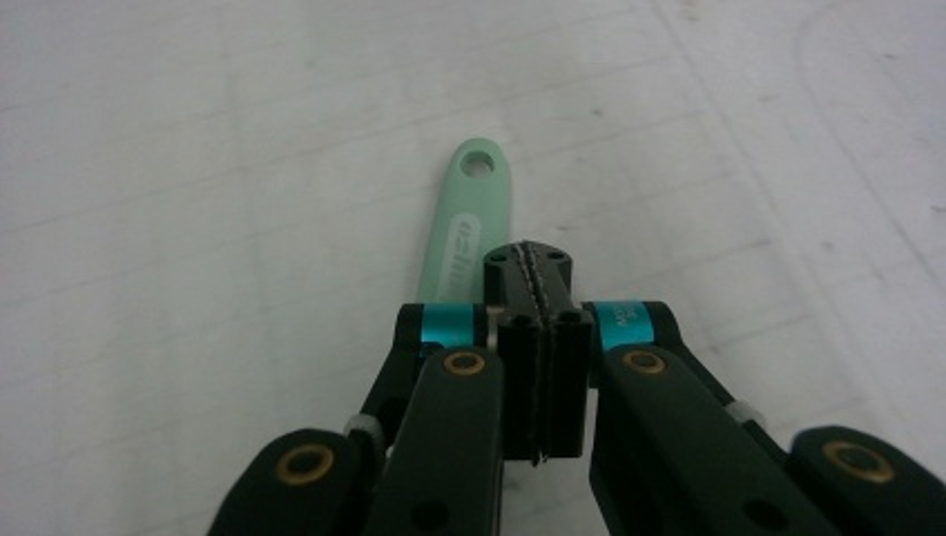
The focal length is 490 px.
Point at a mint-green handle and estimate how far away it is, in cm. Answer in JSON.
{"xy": [471, 217], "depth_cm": 11.6}
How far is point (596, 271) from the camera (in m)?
0.114
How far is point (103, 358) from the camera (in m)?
0.110
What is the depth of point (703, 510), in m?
0.044
